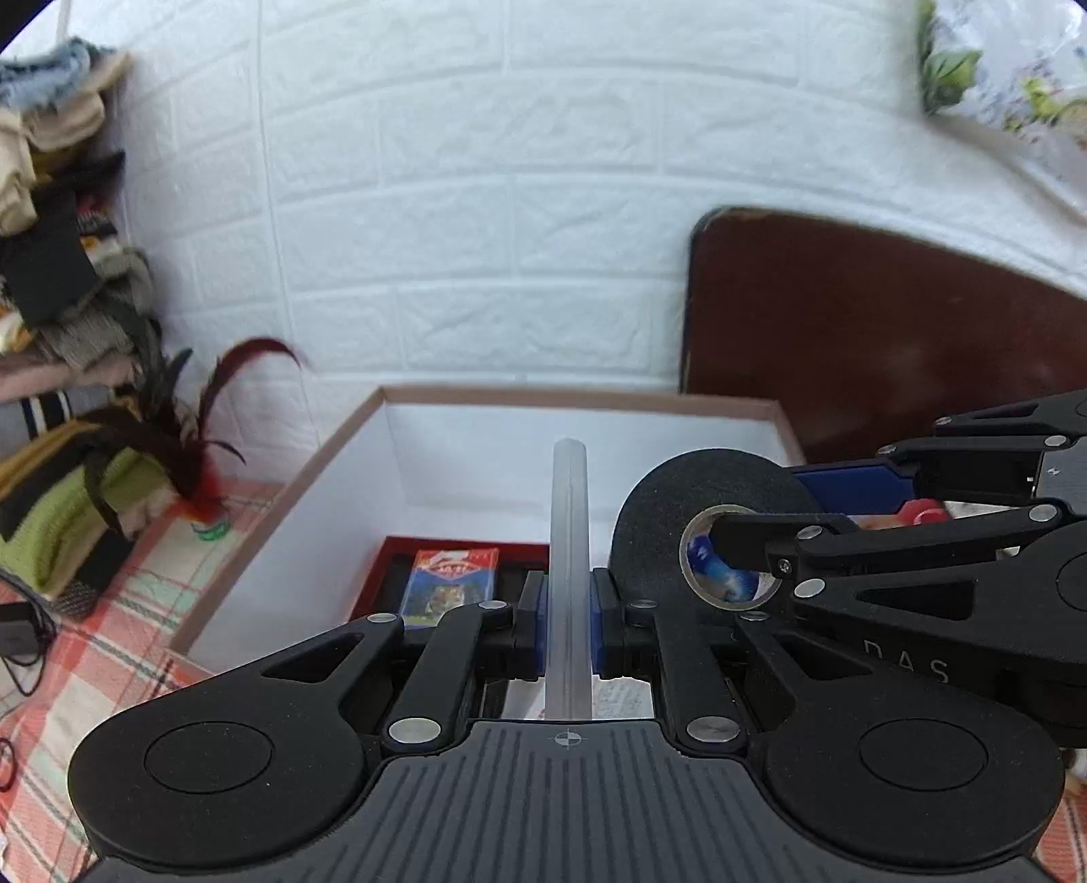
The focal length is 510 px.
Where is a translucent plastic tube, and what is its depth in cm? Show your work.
Pixel: (568, 543)
Edge pixels: (548, 579), (590, 579)
Size in the image = 590 - 548 = 42 px
Physical size ≈ 1.2 cm
Distance = focal length * physical size / size in the image = 510 * 1.2 / 42 = 14.6 cm
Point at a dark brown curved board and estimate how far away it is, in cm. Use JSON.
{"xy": [848, 326], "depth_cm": 31.2}
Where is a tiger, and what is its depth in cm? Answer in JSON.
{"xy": [446, 587], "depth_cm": 31.9}
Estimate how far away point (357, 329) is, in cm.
37.6
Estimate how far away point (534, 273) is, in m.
0.341
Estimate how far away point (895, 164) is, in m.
0.256
